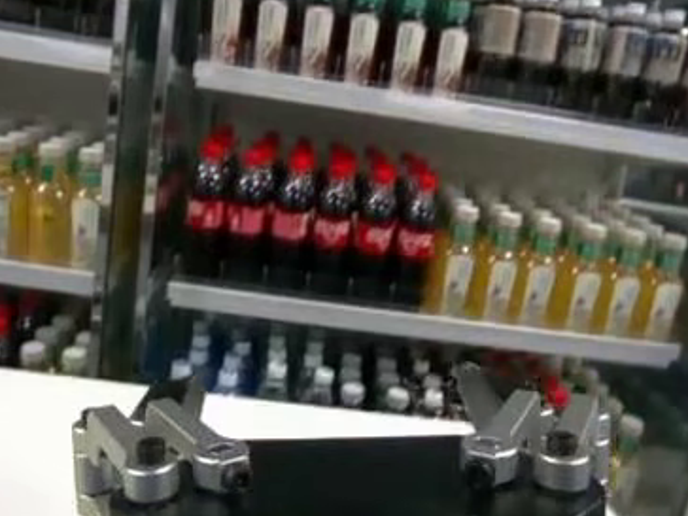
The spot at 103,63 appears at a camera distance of 949 mm.
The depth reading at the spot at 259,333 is 1272 mm.
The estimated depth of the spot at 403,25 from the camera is 986 mm.
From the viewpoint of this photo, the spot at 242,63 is 1005 mm away.
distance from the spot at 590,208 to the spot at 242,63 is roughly 717 mm
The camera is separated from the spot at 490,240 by 1070 mm.
